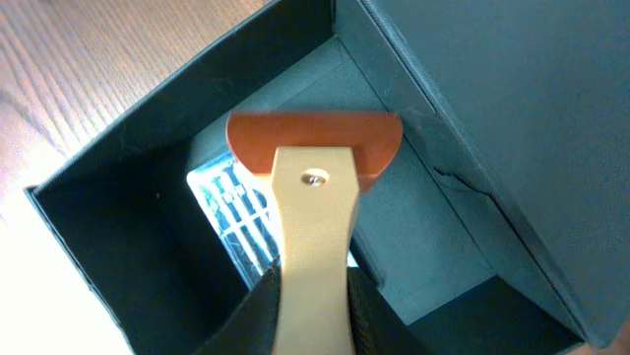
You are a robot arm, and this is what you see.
### How far into the scene is point (x=167, y=269), counting from the camera? I need it in inches.
8.4 inches

### From where this photo was taken, how far away is point (x=203, y=277)? I need it in inches.
9.1 inches

### Let me know the depth of point (x=232, y=318). I need it in inches.
2.5 inches

### Which of point (x=143, y=39) and point (x=462, y=338) is at the greater distance from the camera?
point (x=143, y=39)

### Determine whether point (x=612, y=94) is positioned farther from the camera than point (x=292, y=299). Answer yes or no.
yes

### distance from point (x=143, y=39) to point (x=167, y=269)? I need it in inches.
6.4 inches

### Checking: how far is point (x=292, y=299) from point (x=462, y=338)? I need it in inches.
5.9 inches

